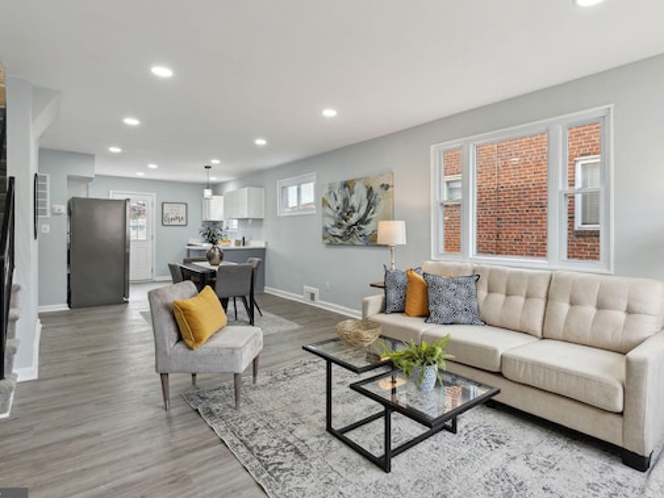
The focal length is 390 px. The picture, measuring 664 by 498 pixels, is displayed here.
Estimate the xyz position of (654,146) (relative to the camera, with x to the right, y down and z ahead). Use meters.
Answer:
(2.35, -0.75, 2.66)

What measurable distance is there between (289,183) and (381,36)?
4.75 meters

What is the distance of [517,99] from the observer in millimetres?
3511

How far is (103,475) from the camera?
83.8 inches

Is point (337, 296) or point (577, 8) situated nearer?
point (577, 8)

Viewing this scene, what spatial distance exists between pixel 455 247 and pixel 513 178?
97 cm

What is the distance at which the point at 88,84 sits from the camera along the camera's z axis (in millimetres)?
3508

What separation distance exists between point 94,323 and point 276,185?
367 centimetres

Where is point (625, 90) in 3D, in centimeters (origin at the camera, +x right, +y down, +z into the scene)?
(224, -122, 279)

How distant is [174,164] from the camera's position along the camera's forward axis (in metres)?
7.45

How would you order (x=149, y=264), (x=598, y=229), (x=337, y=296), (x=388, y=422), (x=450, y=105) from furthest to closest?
(x=149, y=264), (x=337, y=296), (x=450, y=105), (x=598, y=229), (x=388, y=422)

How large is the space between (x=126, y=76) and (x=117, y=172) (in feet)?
19.4

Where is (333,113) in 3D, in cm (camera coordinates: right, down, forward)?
(2, -145, 412)

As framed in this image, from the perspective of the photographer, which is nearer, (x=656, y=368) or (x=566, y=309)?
(x=656, y=368)

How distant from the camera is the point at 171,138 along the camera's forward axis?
5.41 m

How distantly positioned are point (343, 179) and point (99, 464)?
4.36 m

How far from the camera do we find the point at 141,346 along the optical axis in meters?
4.38

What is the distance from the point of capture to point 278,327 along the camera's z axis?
5.03 metres

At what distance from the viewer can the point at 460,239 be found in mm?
4112

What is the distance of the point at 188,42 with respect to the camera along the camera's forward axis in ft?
8.75

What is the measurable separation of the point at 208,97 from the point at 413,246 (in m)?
2.72

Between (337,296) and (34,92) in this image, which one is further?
(337,296)

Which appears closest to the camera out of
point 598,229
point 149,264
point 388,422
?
point 388,422
